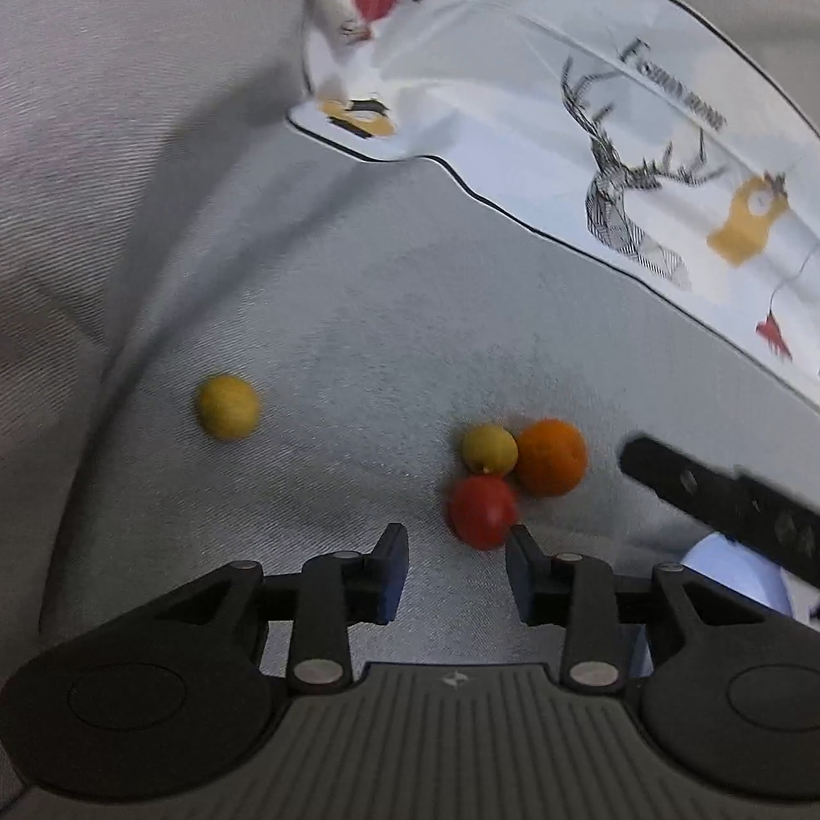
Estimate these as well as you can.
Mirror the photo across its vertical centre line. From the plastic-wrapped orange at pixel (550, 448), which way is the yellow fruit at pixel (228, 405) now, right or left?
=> right
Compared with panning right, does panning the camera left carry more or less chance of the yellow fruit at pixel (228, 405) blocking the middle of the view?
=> more
